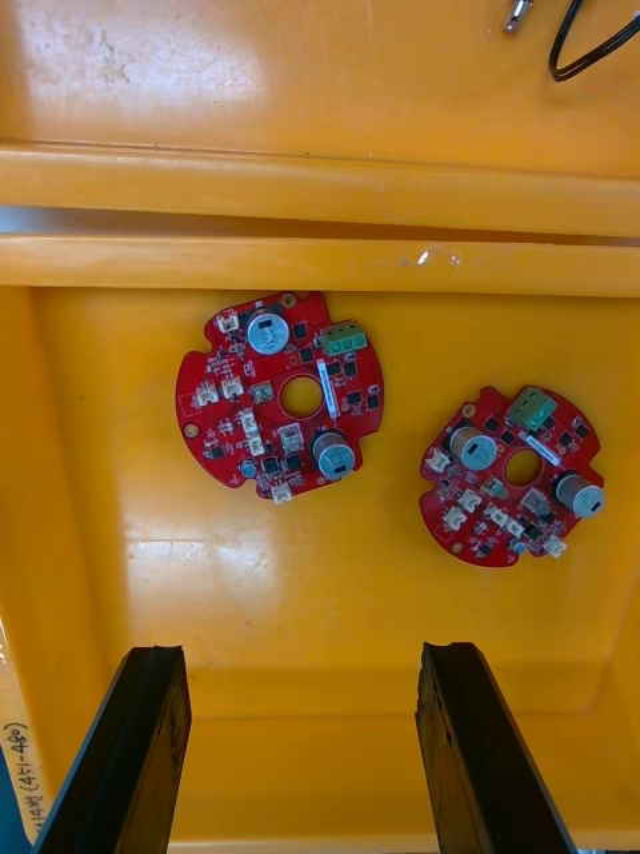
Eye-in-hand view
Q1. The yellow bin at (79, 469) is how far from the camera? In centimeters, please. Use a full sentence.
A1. Along the camera's viewing axis, the yellow bin at (79, 469) is 25 cm out.

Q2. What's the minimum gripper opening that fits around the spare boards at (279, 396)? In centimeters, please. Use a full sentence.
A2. Width-wise, the spare boards at (279, 396) comes in at 9 cm.

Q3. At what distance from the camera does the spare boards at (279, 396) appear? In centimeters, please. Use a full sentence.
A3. The spare boards at (279, 396) is at a depth of 23 cm.

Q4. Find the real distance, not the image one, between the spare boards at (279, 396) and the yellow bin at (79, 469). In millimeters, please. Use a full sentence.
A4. A straight line from the spare boards at (279, 396) to the yellow bin at (79, 469) would be 104 mm long.

